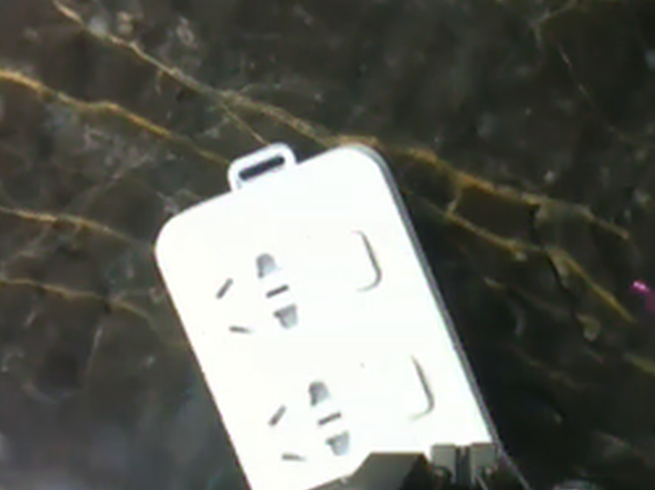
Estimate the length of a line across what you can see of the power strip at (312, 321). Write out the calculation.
True span ≈ 7.4 cm
Opposite edges: (200, 367), (428, 275)
Span in pixels = √((428 − 200)² + (367 − 275)²) = 246 px
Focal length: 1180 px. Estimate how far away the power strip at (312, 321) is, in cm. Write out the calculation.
Depth = focal length × true span / span in pixels = 1180 × 7.4 / 246 = 35.5 cm
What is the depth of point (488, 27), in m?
0.382
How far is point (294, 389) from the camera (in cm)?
35.7
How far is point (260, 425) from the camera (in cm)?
35.7
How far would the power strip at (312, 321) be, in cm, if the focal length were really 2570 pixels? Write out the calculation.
Depth = focal length × true span / span in pixels = 2570 × 7.4 / 246 = 77.3 cm
